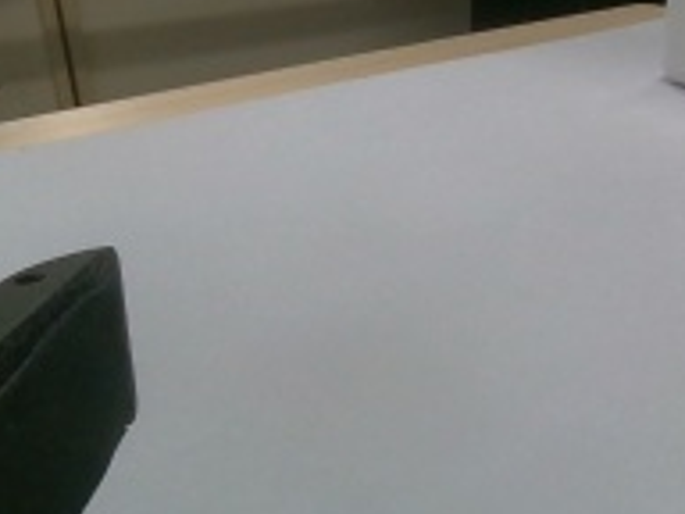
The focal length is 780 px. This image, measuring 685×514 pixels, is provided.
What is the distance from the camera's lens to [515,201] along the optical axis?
34.2cm

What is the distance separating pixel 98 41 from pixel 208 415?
1.386 meters

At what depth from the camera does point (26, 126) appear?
47.8 centimetres

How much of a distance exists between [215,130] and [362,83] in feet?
0.340

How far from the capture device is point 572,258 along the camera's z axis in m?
0.301

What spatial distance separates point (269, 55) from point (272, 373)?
151.6 cm

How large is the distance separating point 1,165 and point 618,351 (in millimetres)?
290

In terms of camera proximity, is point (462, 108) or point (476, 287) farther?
point (462, 108)

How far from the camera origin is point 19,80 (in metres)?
1.428

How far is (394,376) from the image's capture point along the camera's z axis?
0.808ft

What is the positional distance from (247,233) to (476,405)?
0.130 m

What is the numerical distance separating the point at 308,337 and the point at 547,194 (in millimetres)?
144

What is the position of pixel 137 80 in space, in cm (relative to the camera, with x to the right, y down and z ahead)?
(-39.9, -34.8, 155.0)

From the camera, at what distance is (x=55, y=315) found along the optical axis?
0.082 meters

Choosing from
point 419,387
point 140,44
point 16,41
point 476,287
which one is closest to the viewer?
point 419,387

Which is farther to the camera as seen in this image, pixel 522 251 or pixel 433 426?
pixel 522 251

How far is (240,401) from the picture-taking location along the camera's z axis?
0.238 m

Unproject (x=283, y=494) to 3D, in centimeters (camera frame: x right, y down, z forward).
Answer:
(-1.5, 6.2, 20.8)

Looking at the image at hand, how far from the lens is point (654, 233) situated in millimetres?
315

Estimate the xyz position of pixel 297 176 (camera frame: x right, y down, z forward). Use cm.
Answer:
(-2.0, -3.8, 36.5)

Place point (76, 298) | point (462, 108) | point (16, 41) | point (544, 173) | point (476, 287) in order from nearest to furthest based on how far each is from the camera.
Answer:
point (76, 298) → point (476, 287) → point (544, 173) → point (462, 108) → point (16, 41)

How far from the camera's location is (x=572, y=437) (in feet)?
0.723

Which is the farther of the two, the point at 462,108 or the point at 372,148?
the point at 462,108
